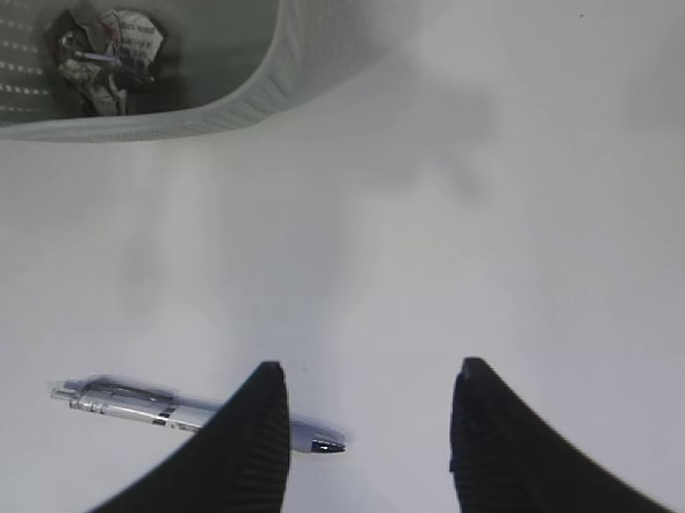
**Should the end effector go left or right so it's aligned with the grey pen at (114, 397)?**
left

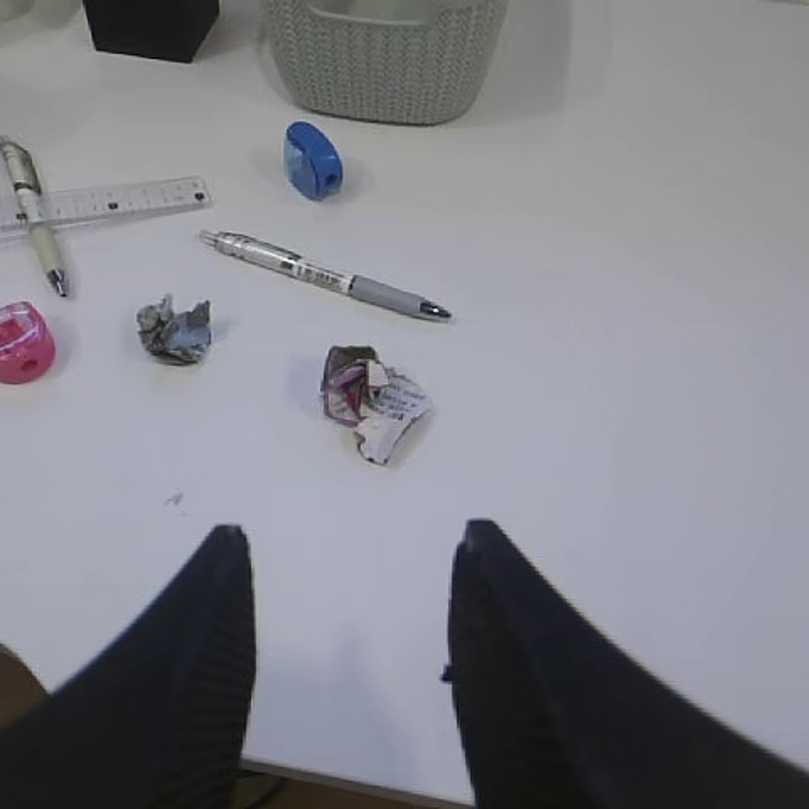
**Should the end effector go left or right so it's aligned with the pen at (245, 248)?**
left

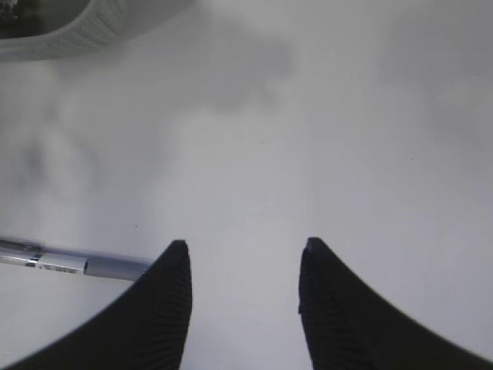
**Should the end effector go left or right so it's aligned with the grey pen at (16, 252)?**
left

